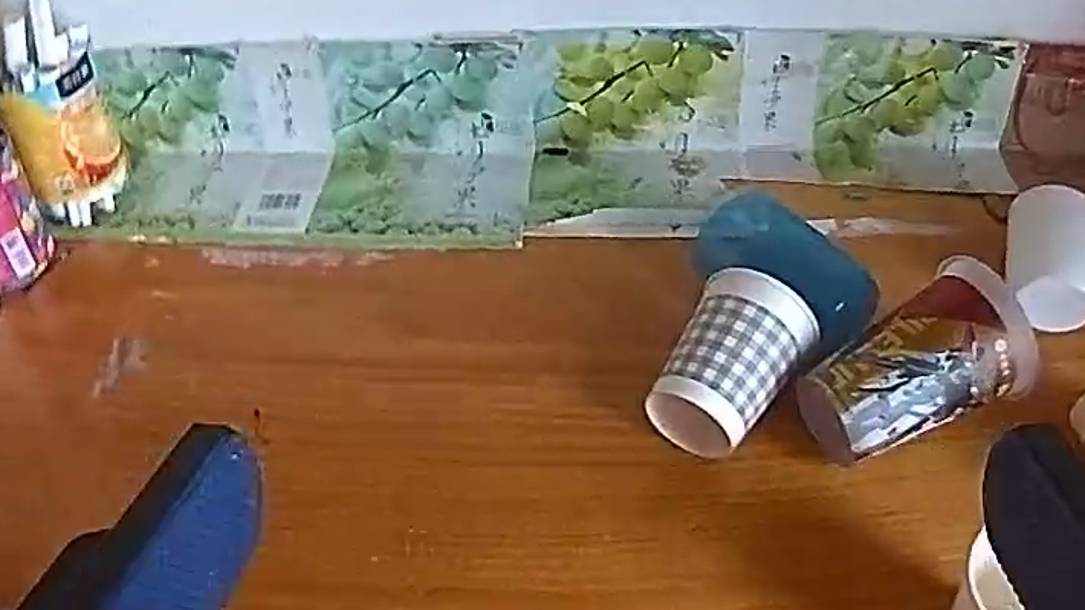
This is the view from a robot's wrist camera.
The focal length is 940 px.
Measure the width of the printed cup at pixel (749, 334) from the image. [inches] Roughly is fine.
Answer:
Best guess: 2 inches.
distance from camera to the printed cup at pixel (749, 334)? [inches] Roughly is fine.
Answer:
19 inches or so.
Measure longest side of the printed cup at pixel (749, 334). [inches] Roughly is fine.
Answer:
I make the printed cup at pixel (749, 334) about 4 inches.
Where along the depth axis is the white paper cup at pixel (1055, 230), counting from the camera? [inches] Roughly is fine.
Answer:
Its depth is about 22 inches.
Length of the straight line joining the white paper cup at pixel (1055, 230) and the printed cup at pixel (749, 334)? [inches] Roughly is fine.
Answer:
The distance is about 9 inches.
